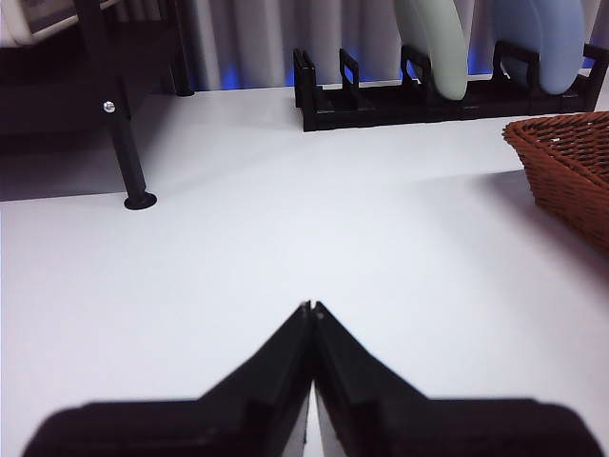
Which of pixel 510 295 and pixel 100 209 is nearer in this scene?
pixel 510 295

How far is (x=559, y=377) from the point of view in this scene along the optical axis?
0.24 metres

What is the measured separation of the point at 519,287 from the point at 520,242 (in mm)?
58

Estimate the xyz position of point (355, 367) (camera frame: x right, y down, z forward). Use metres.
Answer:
(0.009, 0.028, 0.089)

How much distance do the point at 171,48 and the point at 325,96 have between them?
221 millimetres

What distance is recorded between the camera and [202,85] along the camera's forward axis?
73.3 cm

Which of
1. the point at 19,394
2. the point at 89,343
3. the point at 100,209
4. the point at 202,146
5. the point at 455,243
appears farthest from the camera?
the point at 202,146

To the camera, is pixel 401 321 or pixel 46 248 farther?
pixel 46 248

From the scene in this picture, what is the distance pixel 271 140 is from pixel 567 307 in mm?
371

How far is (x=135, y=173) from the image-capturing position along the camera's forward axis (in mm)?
384

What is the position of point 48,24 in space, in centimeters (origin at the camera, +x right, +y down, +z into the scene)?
(-22.3, -17.4, 36.6)

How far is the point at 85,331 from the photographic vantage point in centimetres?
27.1

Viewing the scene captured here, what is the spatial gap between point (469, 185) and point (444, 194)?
1.31 inches

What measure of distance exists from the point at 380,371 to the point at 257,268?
0.24 metres

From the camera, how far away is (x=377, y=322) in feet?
0.89

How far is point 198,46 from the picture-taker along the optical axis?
69.9 centimetres

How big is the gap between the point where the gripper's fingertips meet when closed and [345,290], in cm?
16.8

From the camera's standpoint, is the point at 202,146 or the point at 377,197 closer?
the point at 377,197

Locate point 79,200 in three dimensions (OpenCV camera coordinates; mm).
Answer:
(-220, -27, 412)

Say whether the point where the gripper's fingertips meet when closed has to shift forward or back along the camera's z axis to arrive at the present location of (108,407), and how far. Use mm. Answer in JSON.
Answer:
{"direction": "back", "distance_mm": 77}

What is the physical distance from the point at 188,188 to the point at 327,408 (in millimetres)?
366

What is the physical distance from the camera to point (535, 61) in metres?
0.56

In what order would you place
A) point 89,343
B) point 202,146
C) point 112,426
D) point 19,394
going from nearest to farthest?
point 112,426 → point 19,394 → point 89,343 → point 202,146

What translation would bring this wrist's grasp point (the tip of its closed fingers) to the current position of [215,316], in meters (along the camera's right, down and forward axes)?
(-0.062, 0.030, 0.147)

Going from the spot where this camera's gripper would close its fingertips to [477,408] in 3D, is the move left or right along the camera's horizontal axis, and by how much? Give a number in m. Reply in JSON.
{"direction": "right", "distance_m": 0.021}

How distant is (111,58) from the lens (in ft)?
1.10

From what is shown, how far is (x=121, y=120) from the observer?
1.161ft
